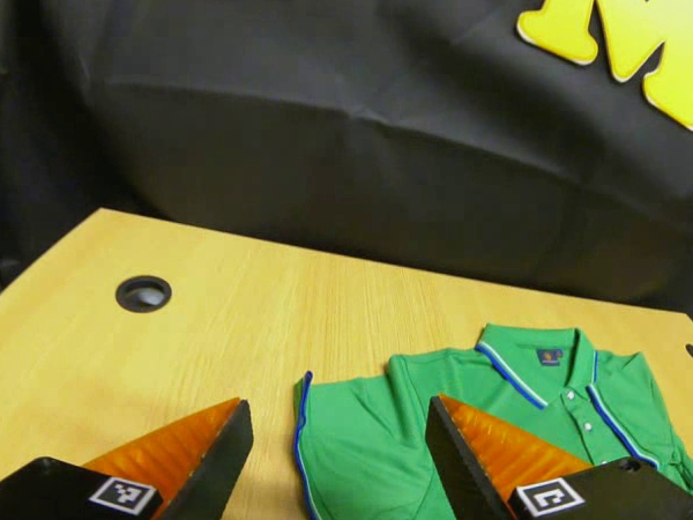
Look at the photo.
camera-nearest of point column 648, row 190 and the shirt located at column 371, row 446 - the shirt located at column 371, row 446
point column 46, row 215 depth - 38.7 centimeters
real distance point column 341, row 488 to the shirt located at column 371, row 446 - 4.4 centimeters
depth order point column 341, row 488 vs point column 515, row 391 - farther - point column 515, row 391
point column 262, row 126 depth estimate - 35.8 centimeters
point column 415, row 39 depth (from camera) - 31.2 centimeters
